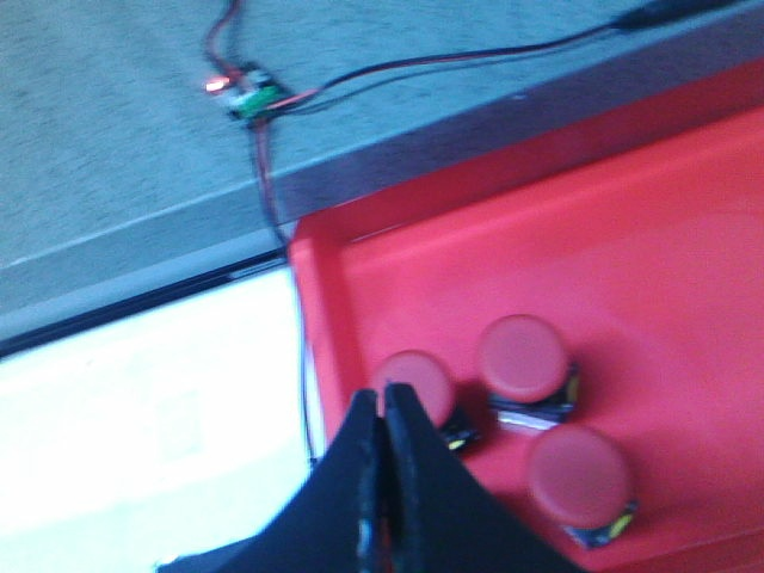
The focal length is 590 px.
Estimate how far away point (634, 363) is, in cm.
30.4
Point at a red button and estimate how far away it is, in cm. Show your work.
Location: (579, 476)
Endpoints: (528, 476), (630, 476)
Span in the image = 630 - 528 = 102 px
Actual span ≈ 3.6 cm
Depth = focal length * actual span / span in the image = 590 * 3.6 / 102 = 20.8 cm
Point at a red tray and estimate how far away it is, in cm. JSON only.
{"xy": [635, 247], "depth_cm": 33.2}
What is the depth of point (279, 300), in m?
0.383
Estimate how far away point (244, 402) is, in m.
0.357
